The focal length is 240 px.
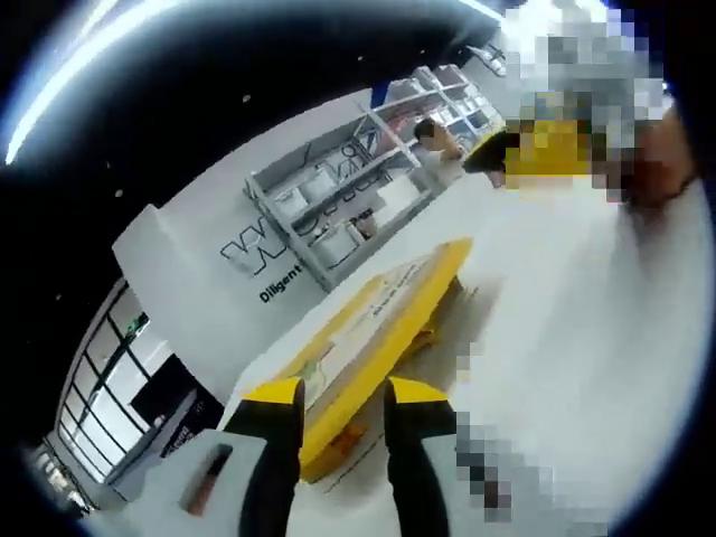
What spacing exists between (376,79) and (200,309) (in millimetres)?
4339

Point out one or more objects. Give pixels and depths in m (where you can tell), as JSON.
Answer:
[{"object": "flat yellow coffee pouch", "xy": [375, 324], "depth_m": 0.209}, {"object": "white worktop", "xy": [582, 336]}]

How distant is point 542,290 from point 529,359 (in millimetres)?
70

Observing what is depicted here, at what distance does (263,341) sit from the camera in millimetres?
2364

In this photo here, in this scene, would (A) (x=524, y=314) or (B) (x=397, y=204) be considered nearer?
(A) (x=524, y=314)

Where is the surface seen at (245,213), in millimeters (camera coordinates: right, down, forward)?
(-1222, -655, 2436)

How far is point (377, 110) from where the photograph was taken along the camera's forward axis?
233.2cm

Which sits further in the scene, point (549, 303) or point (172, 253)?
point (172, 253)

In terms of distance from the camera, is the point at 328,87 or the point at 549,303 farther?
the point at 328,87

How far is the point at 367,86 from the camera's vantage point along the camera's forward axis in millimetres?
3150

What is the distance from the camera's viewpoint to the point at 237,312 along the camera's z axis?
2307 mm

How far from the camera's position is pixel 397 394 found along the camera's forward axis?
9.1 cm

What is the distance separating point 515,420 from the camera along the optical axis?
89 millimetres

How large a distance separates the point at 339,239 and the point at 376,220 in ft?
1.378

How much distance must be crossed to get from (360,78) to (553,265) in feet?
13.270

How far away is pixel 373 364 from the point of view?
0.153 meters

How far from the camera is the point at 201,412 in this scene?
1.610 meters

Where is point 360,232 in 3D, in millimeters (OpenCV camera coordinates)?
(73, -350, 2130)
